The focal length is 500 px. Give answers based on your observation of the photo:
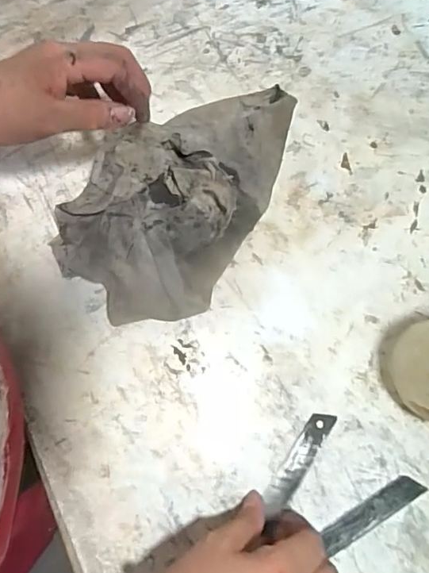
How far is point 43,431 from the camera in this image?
39.0cm

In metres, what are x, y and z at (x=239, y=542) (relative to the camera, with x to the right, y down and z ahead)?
(0.013, 0.158, 0.350)

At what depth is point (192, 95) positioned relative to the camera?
44.7cm

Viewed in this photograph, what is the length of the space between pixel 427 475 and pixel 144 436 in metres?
0.214

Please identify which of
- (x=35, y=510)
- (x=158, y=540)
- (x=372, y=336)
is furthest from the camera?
(x=35, y=510)

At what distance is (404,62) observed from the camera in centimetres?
47.1

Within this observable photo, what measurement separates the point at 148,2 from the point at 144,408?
380 millimetres

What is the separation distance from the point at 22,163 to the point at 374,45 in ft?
1.160

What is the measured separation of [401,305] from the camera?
0.436 m

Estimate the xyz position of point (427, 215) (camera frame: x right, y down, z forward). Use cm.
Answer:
(18.4, -6.5, 44.9)

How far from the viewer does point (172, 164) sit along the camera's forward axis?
0.398 meters

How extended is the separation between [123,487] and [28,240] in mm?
206

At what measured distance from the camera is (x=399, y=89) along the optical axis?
0.467 metres

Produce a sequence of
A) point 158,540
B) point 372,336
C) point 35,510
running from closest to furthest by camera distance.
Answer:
point 158,540, point 372,336, point 35,510

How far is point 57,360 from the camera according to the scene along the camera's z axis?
1.305 feet

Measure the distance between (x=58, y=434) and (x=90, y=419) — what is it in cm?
2.6

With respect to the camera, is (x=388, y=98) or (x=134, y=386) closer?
(x=134, y=386)

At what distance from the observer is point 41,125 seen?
0.297 m

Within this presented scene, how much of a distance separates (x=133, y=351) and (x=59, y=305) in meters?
0.071

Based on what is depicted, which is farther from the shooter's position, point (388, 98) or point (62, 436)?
point (388, 98)

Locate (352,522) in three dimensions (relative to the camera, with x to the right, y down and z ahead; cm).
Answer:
(9.7, 16.6, 40.6)

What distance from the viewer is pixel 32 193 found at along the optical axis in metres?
0.419

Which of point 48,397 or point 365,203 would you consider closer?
point 48,397
